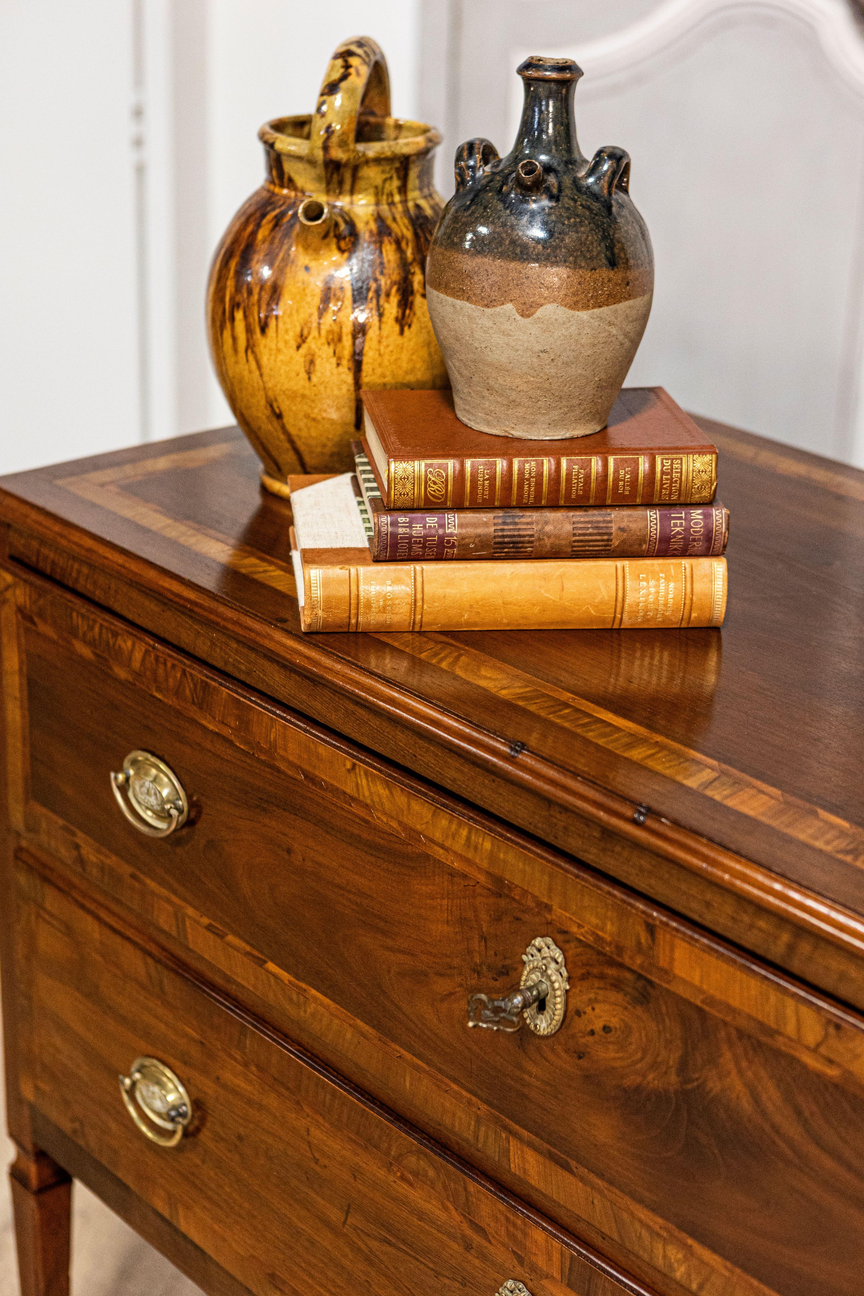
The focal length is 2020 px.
how far away is the tan leather book seen at (481, 586) from the camera in this shot
113.3 cm
how far away is the burgundy book spine seen at (549, 533) from the camera in this shot
112.7 cm
how far away is the stack of books seen at (514, 524) from the camera in this shot
112.6 cm
how far away is the red leather book seen at (536, 468) from the camera in this shot
112.8 cm
how far away is the surface at (256, 969) from the camera in this shot
123.5 cm
how far away is the surface at (455, 929) from the camera in this shot
109.8 cm
